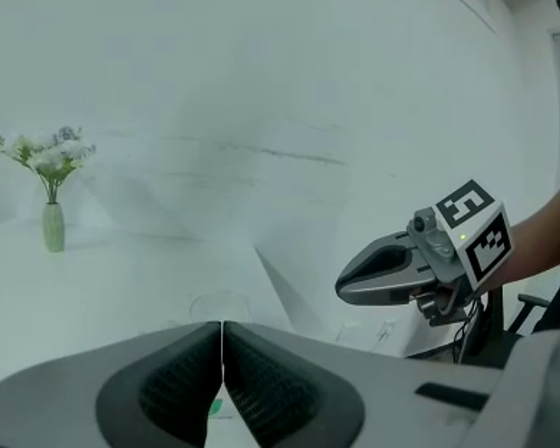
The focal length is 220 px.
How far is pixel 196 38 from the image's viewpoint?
1.817 ft

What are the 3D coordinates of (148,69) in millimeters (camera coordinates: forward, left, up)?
(533, 405, 519)

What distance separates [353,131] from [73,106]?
3.409ft

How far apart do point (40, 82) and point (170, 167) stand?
63.9cm

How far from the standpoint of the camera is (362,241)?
0.964m

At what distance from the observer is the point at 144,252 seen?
0.548m

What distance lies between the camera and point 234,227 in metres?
0.759

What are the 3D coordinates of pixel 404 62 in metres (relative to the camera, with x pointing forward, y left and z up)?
(0.826, -0.598, 0.709)

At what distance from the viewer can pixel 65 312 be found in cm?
25.5

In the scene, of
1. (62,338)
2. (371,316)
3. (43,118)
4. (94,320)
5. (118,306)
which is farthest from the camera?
(371,316)

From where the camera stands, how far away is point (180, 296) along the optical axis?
1.367 ft

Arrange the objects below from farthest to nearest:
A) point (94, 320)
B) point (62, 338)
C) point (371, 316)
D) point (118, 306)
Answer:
point (371, 316) > point (118, 306) > point (94, 320) > point (62, 338)

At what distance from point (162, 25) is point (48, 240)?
78.8cm

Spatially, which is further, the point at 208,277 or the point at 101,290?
the point at 208,277

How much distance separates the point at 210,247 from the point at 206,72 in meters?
0.592

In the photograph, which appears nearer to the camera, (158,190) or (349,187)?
(158,190)

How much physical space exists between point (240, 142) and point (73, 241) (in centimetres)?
63.3

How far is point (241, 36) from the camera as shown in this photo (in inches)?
23.63

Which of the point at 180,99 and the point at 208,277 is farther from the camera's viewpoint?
the point at 180,99

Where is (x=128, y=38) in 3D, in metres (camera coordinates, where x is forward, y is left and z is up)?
(0.477, 0.473, 0.647)

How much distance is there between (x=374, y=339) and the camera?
49.41 inches

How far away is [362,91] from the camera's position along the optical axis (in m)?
0.789

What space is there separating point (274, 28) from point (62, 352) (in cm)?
105.0
